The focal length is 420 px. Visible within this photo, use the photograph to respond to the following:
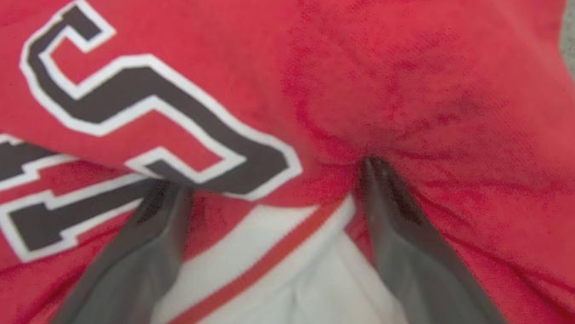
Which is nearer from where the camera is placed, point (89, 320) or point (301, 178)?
point (89, 320)

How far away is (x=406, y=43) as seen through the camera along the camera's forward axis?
0.074 meters

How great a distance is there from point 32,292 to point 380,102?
3.09 inches

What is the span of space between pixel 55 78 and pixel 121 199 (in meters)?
0.027

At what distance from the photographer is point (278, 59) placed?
77mm

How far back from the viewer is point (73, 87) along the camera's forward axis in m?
0.077

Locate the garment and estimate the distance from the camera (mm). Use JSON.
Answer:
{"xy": [419, 25], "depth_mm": 74}

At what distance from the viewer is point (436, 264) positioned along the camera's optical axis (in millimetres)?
75

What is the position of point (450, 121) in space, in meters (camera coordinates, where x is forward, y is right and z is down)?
(0.080, 0.031, -0.008)

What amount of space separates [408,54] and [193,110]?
1.60 inches

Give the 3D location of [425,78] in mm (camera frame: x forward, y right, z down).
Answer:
(76, 25, -15)

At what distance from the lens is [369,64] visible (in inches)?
2.97

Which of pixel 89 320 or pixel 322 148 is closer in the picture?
pixel 89 320

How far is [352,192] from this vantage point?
0.314ft

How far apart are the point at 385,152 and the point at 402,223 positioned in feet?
0.052

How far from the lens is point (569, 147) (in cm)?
8.1

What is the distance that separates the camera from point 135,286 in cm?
7.1
